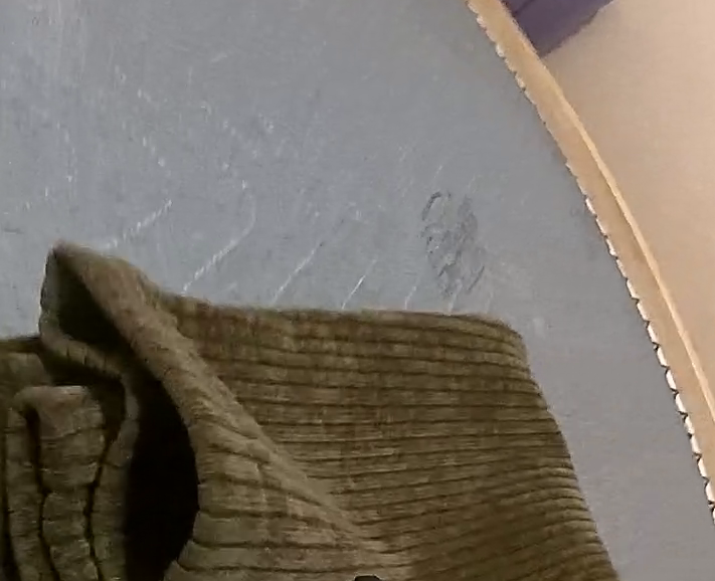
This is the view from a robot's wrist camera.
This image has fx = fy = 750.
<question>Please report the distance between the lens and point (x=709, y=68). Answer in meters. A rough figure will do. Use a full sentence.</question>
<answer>Point (x=709, y=68) lies at roughly 1.3 metres from the camera.</answer>
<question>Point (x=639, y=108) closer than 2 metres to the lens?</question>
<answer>Yes</answer>
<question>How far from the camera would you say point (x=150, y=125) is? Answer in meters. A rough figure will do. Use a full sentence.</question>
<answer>Point (x=150, y=125) has a depth from the camera of 0.3 metres.</answer>
